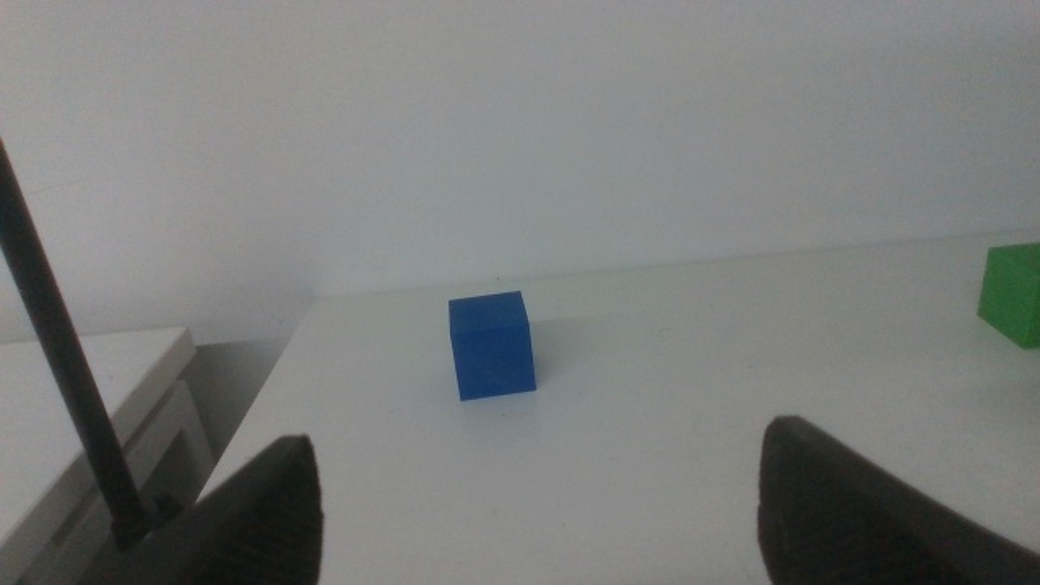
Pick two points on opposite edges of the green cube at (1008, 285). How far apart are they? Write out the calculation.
Actual size ≈ 6.2 cm
Opposite edges: (1008, 246), (1008, 338)
Size in pixels = 338 - 246 = 92 px
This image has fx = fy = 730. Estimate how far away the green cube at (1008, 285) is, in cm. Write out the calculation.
Depth = focal length * actual size / size in pixels = 730 * 6.2 / 92 = 49.2 cm
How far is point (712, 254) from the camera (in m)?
0.658
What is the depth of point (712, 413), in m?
0.446
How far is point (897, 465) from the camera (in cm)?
38.5
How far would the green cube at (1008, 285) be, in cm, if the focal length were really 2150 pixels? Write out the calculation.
Depth = focal length * actual size / size in pixels = 2150 * 6.2 / 92 = 144.9 cm
